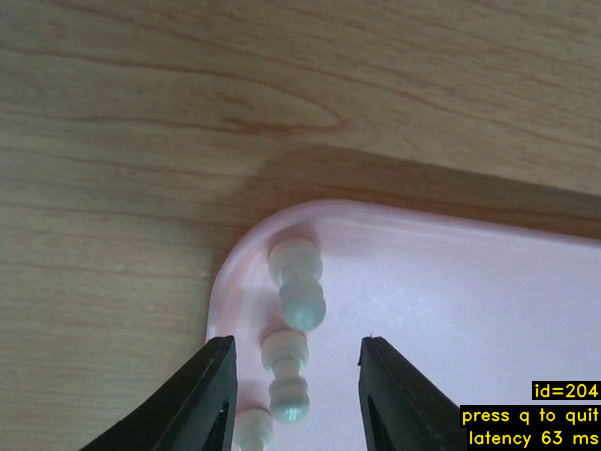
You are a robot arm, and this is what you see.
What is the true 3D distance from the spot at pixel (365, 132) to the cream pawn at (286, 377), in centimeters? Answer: 7.4
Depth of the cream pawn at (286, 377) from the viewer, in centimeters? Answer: 10.9
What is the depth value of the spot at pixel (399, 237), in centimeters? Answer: 11.1
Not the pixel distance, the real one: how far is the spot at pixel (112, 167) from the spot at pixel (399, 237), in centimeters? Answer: 8.4
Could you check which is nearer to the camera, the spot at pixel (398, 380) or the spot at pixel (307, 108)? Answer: spot at pixel (398, 380)
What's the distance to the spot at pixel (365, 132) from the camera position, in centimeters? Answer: 10.0
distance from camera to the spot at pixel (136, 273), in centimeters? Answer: 11.2
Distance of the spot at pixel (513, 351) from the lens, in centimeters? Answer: 13.9
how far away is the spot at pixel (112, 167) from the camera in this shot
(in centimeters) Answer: 9.7
